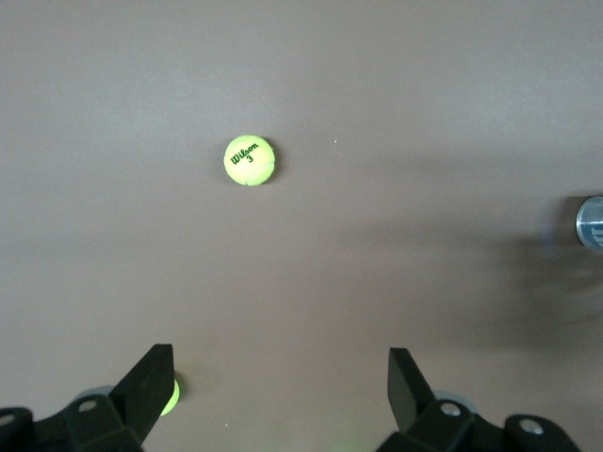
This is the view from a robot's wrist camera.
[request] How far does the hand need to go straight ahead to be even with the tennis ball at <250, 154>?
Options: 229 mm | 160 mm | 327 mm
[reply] 327 mm
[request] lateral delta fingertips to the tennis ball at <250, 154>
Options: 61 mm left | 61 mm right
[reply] 61 mm left
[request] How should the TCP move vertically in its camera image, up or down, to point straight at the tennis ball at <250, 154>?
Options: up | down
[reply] up
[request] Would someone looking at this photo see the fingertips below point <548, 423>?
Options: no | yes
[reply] no
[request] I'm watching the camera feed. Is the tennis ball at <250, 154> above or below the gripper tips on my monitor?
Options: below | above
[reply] above
